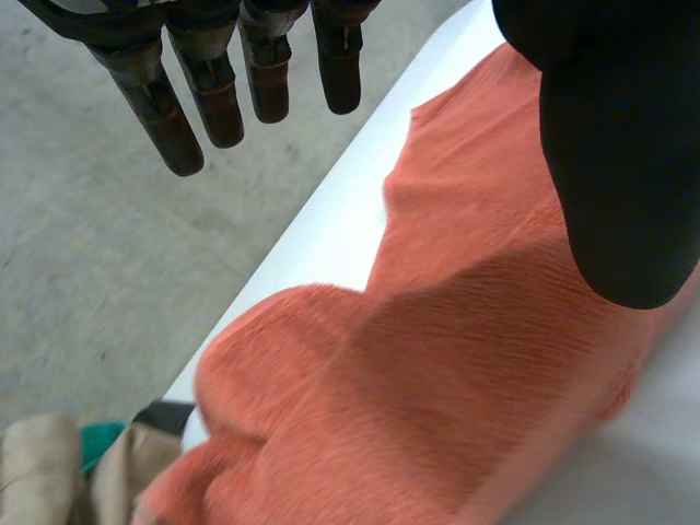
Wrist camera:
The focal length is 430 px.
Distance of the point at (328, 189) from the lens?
The point at (328, 189) lies at roughly 67.9 cm from the camera.

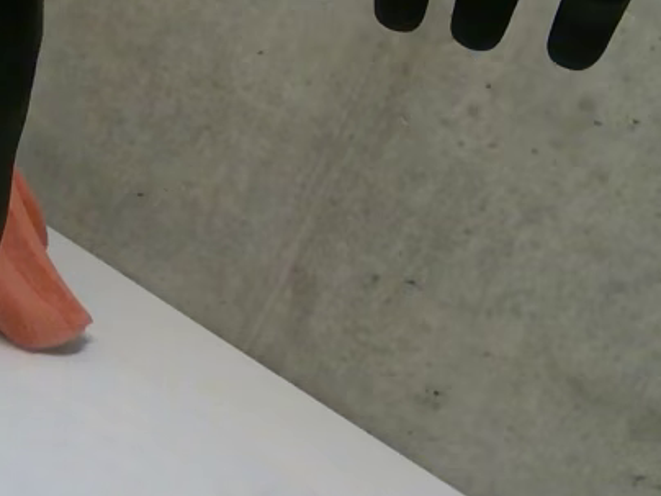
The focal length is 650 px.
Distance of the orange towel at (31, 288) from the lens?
The orange towel at (31, 288) lies at roughly 52.4 cm from the camera.

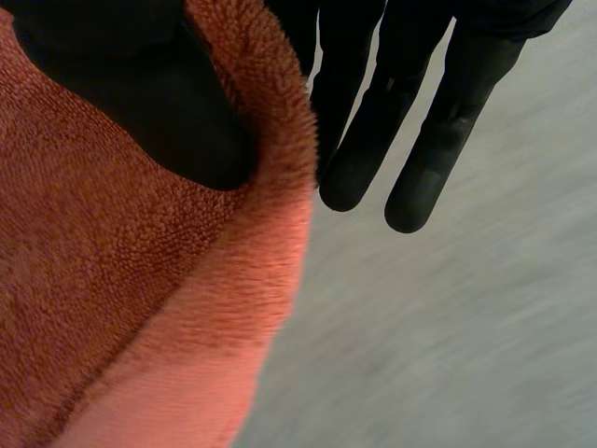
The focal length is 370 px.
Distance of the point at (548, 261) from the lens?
The point at (548, 261) lies at roughly 42.4 cm from the camera.

